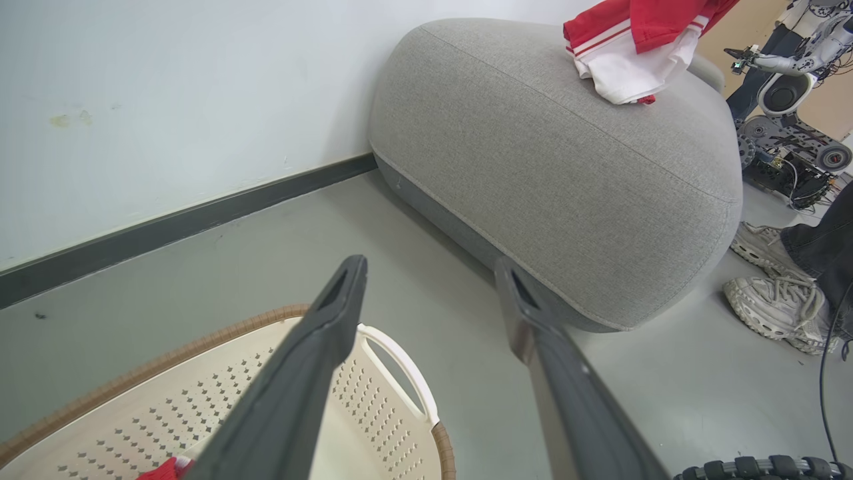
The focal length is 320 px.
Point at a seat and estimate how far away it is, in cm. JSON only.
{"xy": [546, 167], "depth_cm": 40.4}
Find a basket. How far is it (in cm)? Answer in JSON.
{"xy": [400, 353], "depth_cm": 29.0}
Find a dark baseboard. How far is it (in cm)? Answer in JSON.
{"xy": [167, 227], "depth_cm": 43.4}
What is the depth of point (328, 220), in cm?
57.2
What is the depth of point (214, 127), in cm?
40.5
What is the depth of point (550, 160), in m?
0.40
